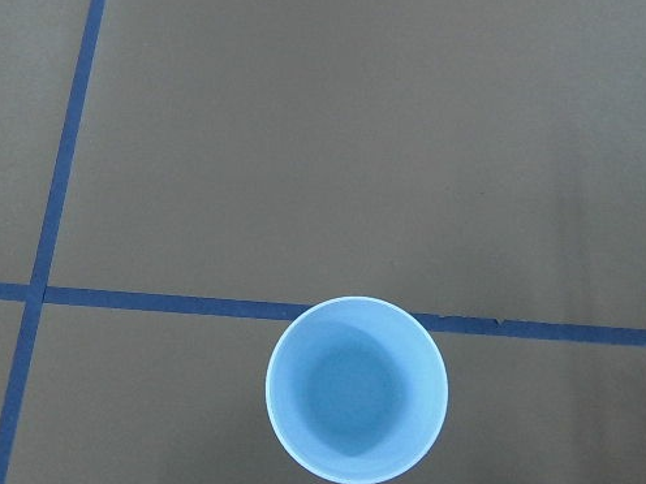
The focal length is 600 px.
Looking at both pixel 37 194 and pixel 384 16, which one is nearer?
pixel 37 194

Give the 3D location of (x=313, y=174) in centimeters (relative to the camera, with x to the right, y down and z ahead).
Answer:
(-0.6, -4.2, 37.3)

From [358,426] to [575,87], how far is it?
0.827 feet

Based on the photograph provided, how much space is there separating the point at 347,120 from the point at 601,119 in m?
0.16

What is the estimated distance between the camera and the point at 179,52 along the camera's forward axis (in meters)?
0.40

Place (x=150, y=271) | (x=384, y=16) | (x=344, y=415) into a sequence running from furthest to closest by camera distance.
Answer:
(x=384, y=16) > (x=150, y=271) > (x=344, y=415)

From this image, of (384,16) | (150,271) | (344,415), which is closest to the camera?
(344,415)

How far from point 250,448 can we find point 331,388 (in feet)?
0.18

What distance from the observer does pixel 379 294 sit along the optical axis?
0.35 m

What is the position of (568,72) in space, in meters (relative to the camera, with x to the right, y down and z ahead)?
(0.160, -0.111, 0.389)

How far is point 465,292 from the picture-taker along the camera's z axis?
0.35 metres

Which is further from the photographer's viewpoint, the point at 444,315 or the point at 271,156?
the point at 271,156

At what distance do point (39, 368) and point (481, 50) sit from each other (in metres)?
0.33

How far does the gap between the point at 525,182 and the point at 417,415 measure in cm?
16.4

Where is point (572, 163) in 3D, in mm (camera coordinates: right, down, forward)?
(155, -49, 372)

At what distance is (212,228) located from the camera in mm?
365

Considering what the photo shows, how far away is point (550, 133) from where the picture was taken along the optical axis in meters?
0.38

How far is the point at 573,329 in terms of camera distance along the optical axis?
34.5 cm

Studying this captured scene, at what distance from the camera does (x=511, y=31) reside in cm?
39.8

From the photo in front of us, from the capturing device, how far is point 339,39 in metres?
0.40

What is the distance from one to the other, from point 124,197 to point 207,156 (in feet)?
0.18

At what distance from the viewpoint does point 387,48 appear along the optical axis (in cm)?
39.6

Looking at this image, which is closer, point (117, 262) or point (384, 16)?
point (117, 262)
